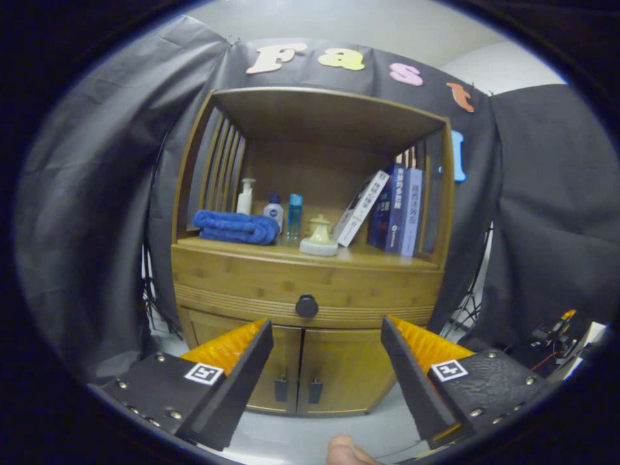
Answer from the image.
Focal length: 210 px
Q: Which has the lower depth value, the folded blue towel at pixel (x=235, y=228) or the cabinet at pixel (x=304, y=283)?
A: cabinet
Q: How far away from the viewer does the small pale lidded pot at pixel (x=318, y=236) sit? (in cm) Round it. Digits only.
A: 41
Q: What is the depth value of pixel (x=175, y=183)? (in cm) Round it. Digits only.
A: 67
